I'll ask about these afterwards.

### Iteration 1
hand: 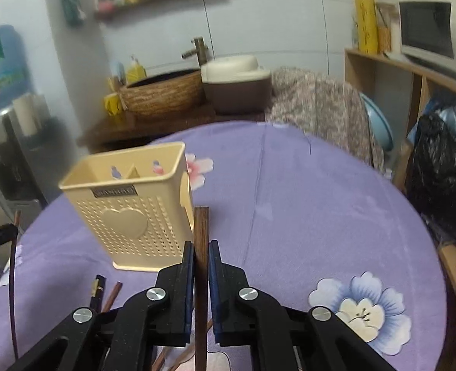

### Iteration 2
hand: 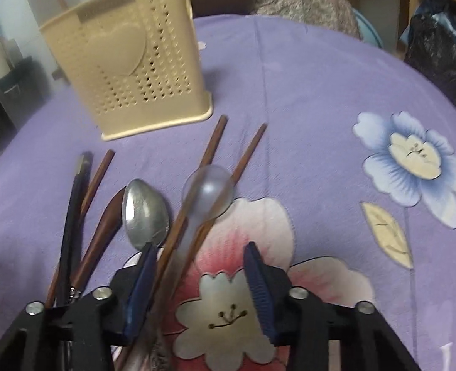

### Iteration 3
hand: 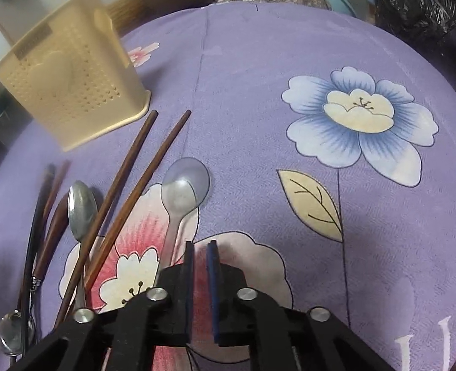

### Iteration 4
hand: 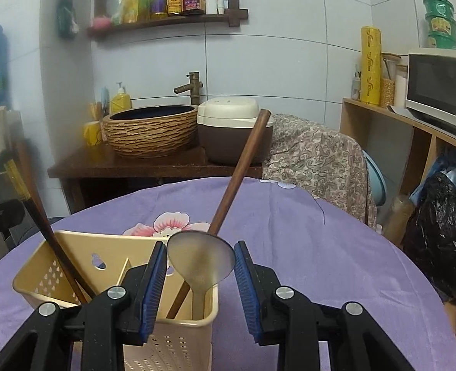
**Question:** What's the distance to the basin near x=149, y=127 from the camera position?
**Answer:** 27.6 inches

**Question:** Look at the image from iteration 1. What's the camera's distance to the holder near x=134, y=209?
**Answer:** 9.1 inches

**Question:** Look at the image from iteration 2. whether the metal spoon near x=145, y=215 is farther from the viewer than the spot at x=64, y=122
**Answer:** no

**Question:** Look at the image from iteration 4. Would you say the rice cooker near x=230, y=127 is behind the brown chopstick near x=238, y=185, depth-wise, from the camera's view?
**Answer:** yes

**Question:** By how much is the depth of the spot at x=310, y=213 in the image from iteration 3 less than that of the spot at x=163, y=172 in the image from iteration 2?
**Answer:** 2.7 inches

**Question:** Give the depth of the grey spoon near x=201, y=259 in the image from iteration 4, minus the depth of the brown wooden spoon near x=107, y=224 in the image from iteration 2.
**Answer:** -1.5 inches

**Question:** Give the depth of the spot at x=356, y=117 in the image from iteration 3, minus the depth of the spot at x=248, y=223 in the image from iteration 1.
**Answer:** -7.6 inches

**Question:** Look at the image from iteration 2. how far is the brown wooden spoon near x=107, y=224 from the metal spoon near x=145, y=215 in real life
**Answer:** 1.4 inches

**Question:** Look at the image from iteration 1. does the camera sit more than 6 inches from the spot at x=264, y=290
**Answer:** yes

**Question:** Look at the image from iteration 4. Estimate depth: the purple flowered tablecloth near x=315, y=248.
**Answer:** 14.7 inches

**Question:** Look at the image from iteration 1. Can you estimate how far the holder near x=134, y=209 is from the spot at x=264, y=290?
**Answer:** 7.0 inches

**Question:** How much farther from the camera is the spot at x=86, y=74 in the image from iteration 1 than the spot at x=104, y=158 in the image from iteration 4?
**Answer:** 4.8 inches

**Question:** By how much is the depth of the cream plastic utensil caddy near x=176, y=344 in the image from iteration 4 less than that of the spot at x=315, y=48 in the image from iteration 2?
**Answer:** 8.7 inches

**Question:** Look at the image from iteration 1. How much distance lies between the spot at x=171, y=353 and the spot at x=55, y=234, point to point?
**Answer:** 13.4 inches

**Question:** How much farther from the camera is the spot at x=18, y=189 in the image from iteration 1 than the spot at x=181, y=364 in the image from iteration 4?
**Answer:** 25.9 inches

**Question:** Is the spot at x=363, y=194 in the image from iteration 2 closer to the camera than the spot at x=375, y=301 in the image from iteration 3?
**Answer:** no

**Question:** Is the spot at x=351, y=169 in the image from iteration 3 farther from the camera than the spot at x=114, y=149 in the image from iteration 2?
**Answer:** no

